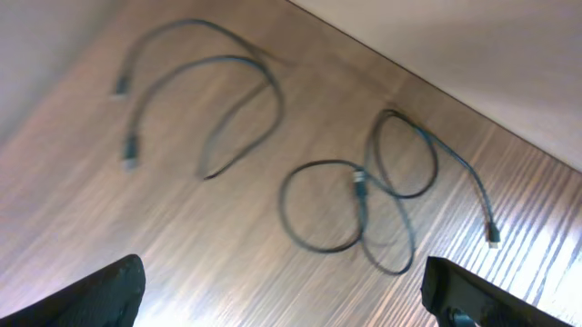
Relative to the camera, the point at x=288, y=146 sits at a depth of 14.5 inches.
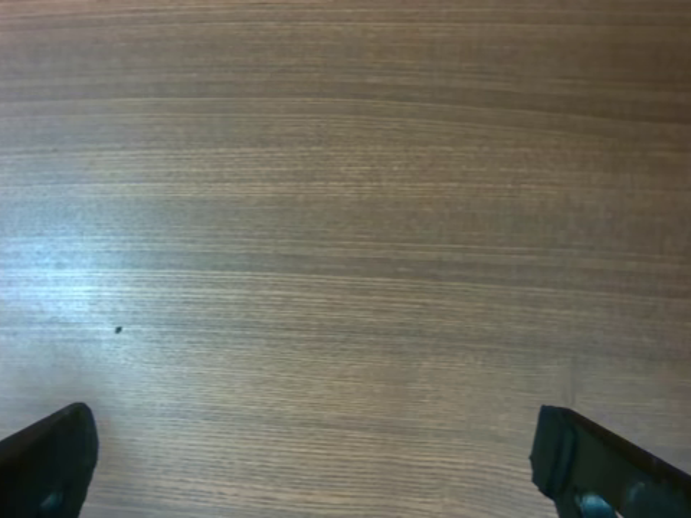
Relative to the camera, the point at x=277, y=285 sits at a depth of 12.6 inches.
